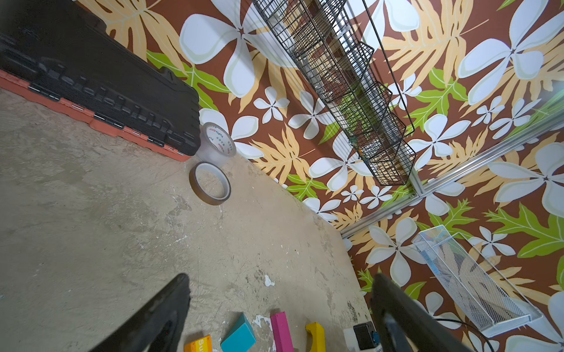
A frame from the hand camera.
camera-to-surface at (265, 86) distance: 52.0 cm
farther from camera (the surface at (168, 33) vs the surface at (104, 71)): the surface at (168, 33)
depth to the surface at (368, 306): 78.8 cm
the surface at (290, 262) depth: 49.8 cm
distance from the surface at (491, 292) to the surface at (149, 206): 93.7 cm
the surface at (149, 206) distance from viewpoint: 29.6 cm
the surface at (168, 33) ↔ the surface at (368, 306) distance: 104.4 cm
